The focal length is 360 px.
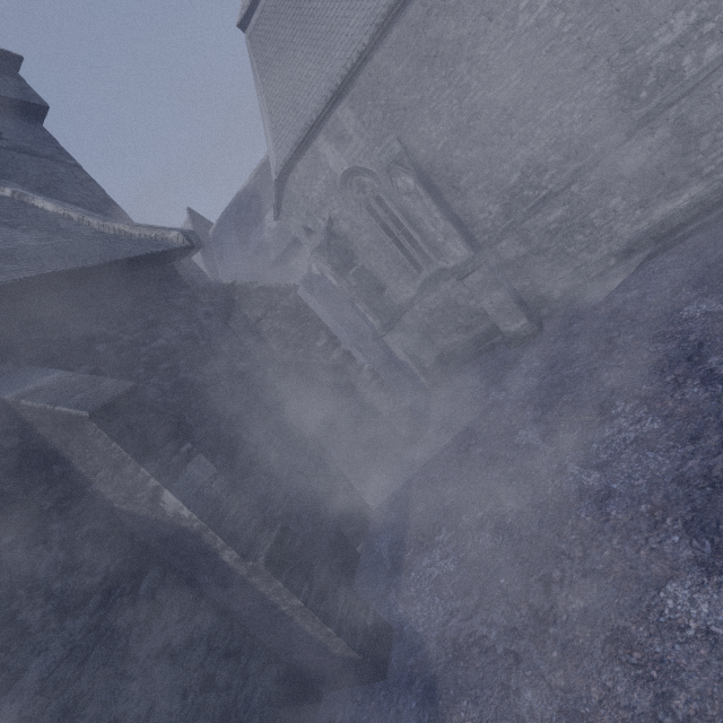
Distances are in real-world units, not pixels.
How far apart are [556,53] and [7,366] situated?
10849 mm

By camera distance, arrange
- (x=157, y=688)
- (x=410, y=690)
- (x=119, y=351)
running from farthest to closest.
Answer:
(x=119, y=351) > (x=410, y=690) > (x=157, y=688)

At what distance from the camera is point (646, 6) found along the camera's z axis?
6.60 m

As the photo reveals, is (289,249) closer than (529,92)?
No

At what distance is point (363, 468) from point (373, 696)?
174 inches

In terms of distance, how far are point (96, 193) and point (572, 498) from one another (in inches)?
544

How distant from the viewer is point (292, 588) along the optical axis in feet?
14.1

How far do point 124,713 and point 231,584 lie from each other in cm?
137

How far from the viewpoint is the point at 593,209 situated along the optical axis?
825 centimetres

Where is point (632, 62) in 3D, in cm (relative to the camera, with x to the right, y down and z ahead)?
(525, -580, 701)

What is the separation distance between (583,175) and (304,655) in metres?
10.3

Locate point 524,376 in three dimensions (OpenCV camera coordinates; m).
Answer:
(3.56, 0.33, 7.89)

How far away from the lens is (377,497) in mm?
8320

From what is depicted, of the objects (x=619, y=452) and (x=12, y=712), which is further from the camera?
(x=619, y=452)

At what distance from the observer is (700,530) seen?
3.45 m

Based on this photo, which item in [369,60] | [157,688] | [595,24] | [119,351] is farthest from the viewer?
[369,60]

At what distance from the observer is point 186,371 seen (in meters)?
6.49

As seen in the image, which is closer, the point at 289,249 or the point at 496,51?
the point at 496,51

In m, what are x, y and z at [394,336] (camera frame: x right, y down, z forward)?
(0.98, -0.75, 10.68)

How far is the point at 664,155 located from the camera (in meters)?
7.38

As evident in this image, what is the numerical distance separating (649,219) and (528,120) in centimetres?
348

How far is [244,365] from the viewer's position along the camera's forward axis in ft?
25.1

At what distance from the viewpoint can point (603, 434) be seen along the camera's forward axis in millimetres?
5152
